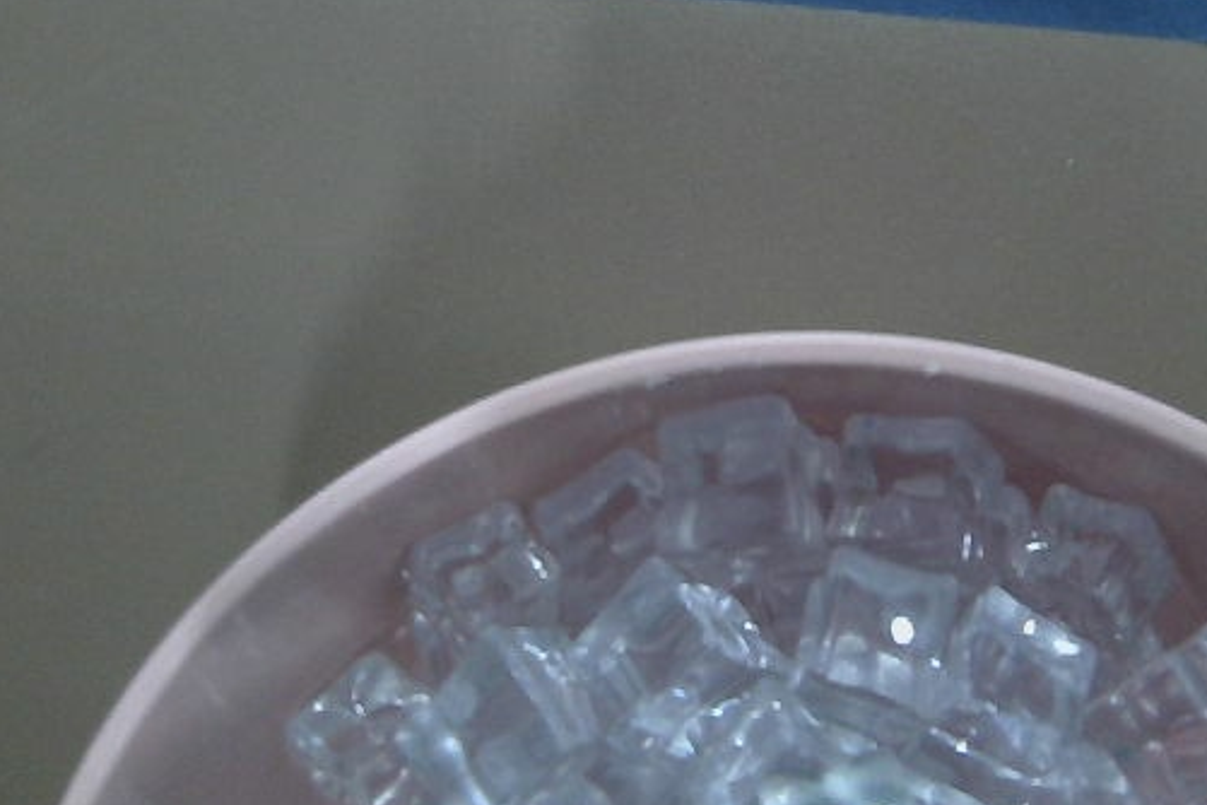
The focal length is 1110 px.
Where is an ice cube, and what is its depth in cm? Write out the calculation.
Position in the image: (875, 618)
Edge pixels: (808, 607), (945, 646)
Size in pixels = √((945 - 808)² + (646 - 607)²) = 142 px
True size ≈ 2.2 cm
Distance = focal length × true size / size in pixels = 1110 × 2.2 / 142 = 17.2 cm
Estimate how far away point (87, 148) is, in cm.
23.0
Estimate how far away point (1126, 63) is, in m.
0.224
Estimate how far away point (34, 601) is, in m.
0.233
